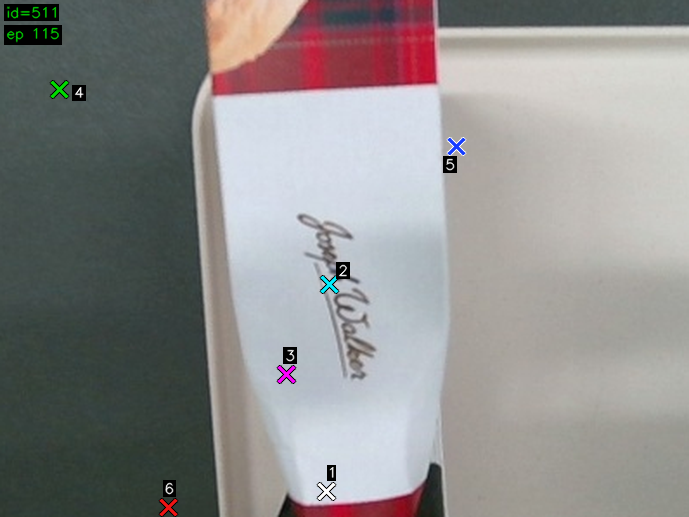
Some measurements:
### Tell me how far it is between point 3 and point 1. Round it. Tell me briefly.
Straight-line distance, point 3 to point 1: 1 inch.

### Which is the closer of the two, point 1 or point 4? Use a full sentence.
Of point 4 and point 1, the one nearer the lens is point 1.

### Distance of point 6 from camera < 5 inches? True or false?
false

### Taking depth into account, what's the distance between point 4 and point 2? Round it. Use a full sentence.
The estimated distance from point 2 to point 4 is 7 inches.

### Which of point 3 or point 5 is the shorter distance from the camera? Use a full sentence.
Looking at point 3 and point 5, what sits nearer the lens is point 3.

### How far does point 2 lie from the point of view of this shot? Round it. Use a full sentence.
The distance from the camera to point 2 is 5 inches.

